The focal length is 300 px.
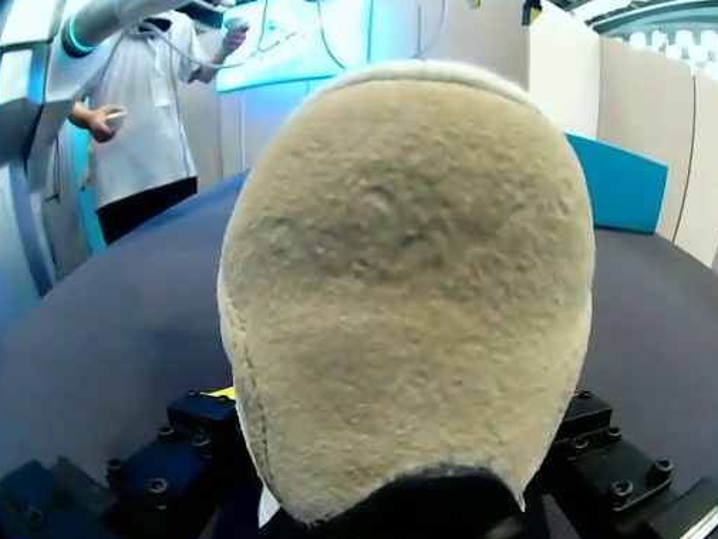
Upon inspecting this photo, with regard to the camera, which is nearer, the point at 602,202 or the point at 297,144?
the point at 297,144

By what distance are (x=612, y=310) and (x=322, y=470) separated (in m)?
0.25

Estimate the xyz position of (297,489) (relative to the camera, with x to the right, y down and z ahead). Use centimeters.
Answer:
(-1.3, 4.1, 4.5)

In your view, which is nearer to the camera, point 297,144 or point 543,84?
point 297,144

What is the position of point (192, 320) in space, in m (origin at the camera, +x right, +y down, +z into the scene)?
(-0.119, 0.036, 0.188)

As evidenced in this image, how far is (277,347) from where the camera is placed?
0.152ft

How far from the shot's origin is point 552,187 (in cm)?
3.9

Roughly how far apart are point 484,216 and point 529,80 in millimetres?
1848

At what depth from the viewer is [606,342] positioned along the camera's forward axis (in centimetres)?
15.0

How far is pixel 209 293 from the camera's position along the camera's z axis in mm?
219

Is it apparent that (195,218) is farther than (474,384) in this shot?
Yes

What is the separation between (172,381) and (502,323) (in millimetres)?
168

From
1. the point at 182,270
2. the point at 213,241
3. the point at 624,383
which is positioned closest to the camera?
the point at 624,383

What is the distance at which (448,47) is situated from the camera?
1.42 m

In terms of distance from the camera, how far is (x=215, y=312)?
0.645 feet

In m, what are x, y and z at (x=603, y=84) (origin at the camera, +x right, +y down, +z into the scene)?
(1.697, -1.353, 1.287)

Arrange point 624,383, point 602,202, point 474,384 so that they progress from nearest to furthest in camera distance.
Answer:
point 474,384 < point 624,383 < point 602,202

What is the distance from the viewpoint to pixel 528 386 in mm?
42

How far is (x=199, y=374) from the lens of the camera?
0.471ft

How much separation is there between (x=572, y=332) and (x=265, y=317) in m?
0.06

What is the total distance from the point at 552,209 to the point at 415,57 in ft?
6.70

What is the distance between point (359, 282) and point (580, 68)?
2.29 metres

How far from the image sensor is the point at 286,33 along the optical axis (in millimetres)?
1386
